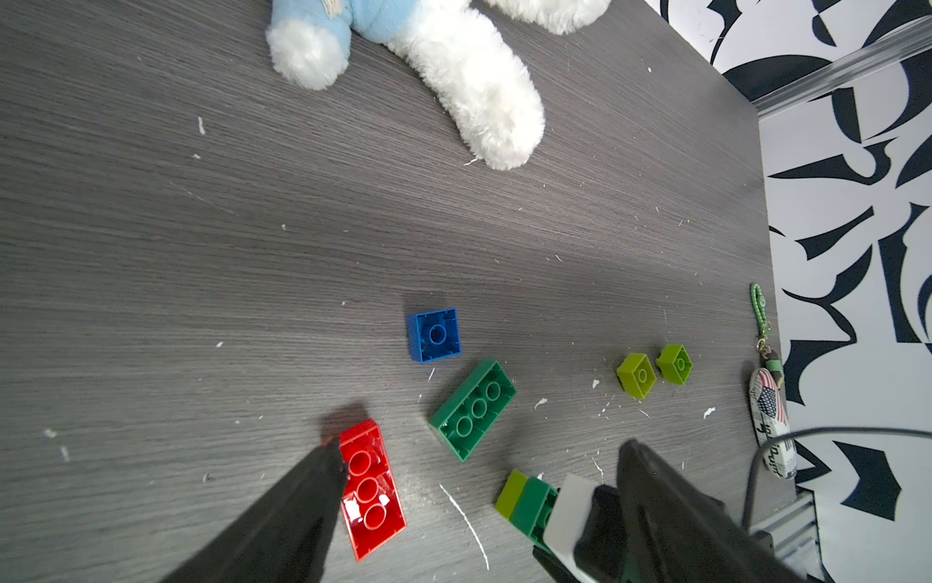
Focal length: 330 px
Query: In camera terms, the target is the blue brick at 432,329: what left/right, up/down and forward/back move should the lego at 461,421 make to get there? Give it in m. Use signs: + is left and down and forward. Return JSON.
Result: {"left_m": 0.020, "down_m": -0.065, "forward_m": -0.011}
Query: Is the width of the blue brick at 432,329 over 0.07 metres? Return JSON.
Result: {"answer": false}
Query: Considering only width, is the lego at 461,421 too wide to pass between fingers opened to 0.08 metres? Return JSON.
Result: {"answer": false}
